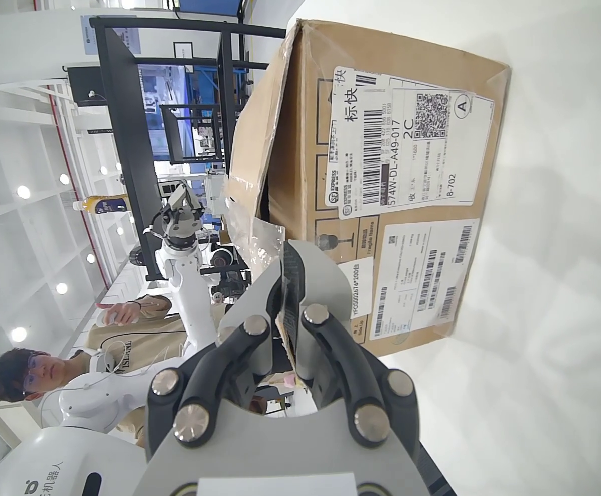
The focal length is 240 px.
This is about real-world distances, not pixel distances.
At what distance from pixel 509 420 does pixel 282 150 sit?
0.905 feet

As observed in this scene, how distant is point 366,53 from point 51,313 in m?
5.849

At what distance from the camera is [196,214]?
19.63 inches

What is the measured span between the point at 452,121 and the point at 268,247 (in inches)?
5.92

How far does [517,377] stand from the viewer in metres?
0.181

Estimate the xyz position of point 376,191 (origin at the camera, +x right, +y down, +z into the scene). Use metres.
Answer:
(0.050, -0.035, 0.161)

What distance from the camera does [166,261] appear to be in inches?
22.28

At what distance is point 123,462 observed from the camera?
0.378m

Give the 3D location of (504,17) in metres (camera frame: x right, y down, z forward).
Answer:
(0.143, -0.161, 0.150)

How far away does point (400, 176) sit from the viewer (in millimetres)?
162

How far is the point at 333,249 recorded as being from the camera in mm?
167

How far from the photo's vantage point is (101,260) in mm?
4750

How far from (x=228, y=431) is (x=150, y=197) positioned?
999 millimetres

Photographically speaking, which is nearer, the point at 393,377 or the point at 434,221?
the point at 393,377

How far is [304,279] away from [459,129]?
159 mm

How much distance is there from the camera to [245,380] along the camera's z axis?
0.259ft

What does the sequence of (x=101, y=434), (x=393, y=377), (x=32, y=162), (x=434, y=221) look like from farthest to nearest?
(x=32, y=162), (x=101, y=434), (x=434, y=221), (x=393, y=377)

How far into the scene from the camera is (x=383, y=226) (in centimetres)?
17.2

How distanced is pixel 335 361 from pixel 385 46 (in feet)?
0.533

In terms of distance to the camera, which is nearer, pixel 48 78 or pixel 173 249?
pixel 173 249

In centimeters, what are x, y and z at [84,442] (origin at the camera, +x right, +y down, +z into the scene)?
(-36.5, 33.1, 37.3)

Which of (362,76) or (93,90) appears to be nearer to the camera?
(362,76)

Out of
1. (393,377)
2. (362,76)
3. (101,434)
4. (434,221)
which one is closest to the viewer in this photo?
(393,377)
